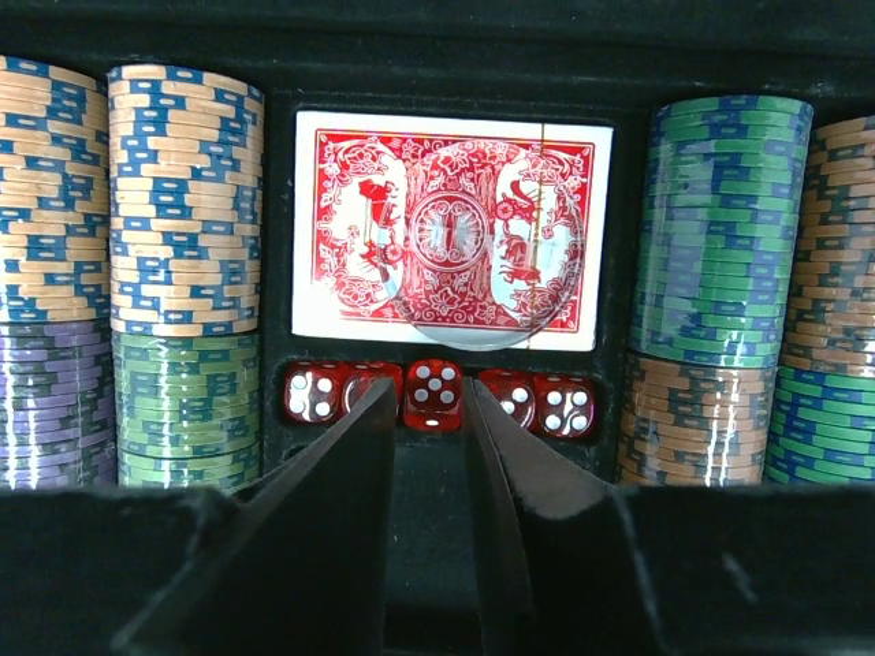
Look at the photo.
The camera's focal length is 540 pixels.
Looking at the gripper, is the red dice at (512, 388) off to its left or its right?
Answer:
right
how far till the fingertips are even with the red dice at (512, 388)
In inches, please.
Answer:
0.3 inches
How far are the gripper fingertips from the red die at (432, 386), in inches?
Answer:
0.5 inches
